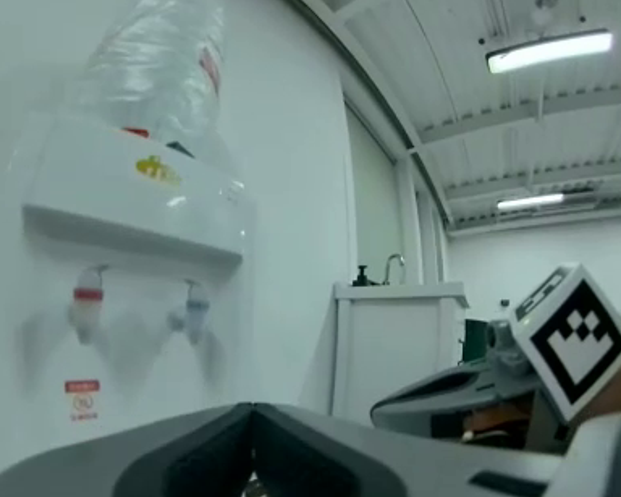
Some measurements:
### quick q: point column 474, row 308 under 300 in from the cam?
yes

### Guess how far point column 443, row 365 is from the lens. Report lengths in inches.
30 in

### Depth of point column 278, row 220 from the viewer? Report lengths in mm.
831 mm

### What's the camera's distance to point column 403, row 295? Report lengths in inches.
35 in

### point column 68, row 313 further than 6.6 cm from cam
yes

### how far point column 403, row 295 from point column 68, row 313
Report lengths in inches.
36 in

